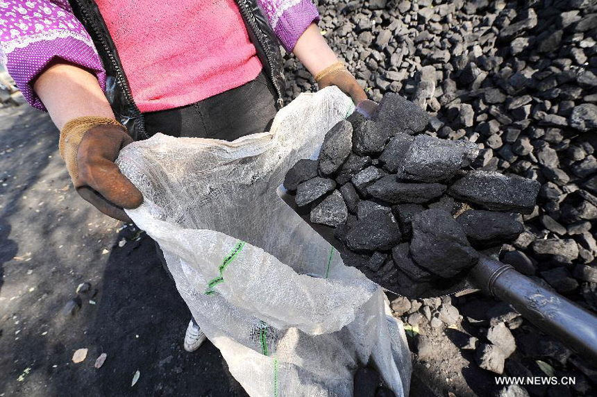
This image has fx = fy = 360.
Question: Quick one: is the brown work glove at pixel (x=99, y=164) under 9 inches wide?
Answer: Yes.

Question: Of the brown work glove at pixel (x=99, y=164) and the black pants at pixel (x=219, y=118), which lies nearer to the camera? Tell me briefly.
Answer: Should be the brown work glove.

Question: What would a ruler say the chunk of black coal at pixel (x=497, y=191) is, lengthwise? Measure in inches. Tell me briefly.
Answer: 5.1 inches.

Question: What's the chunk of black coal at pixel (x=497, y=191)'s width? Measure in inches. Tell me briefly.
Answer: Looks like 2.2 inches.

